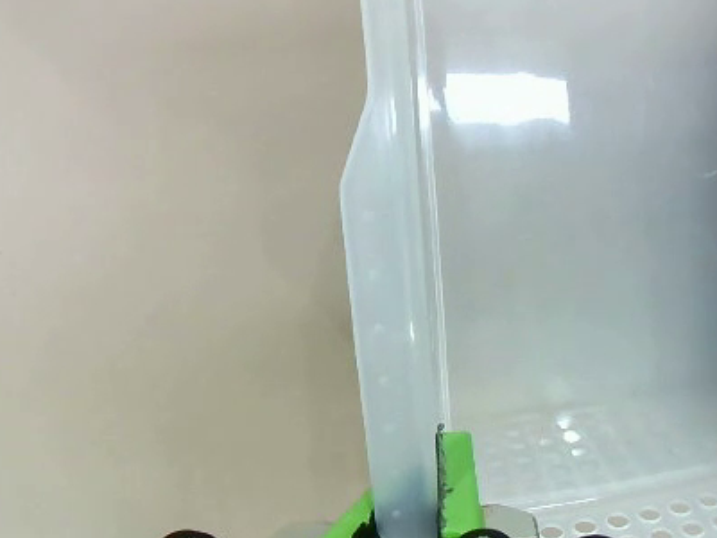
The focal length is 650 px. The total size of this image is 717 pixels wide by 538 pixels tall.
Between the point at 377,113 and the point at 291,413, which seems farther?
the point at 291,413

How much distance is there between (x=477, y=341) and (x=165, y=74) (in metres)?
0.15

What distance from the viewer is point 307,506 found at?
0.903ft

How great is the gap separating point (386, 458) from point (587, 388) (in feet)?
0.48

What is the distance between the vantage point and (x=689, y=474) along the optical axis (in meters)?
0.23

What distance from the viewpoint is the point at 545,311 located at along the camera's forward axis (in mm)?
232

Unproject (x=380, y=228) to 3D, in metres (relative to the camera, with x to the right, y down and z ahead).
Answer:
(0.004, -0.007, 0.114)

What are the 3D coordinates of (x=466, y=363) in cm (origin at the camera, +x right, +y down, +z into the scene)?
(4.1, 3.6, 24.2)

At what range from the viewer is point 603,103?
204mm

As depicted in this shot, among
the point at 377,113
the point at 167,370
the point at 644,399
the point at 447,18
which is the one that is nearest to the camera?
the point at 377,113

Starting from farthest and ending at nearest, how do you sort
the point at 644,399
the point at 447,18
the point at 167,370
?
the point at 167,370, the point at 644,399, the point at 447,18

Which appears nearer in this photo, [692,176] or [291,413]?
[692,176]

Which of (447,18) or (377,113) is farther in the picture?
(447,18)

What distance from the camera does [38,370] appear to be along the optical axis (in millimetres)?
281

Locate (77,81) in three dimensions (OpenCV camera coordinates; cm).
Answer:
(-11.3, -7.4, 23.6)

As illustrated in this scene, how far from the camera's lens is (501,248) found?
0.23 meters

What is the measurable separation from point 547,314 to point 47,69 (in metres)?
0.22

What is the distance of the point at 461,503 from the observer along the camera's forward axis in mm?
113

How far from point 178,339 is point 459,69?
154 mm

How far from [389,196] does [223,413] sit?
7.20 inches

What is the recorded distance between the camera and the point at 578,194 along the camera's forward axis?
0.711 ft

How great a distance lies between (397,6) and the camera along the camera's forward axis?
0.11m

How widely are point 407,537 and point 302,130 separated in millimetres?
151
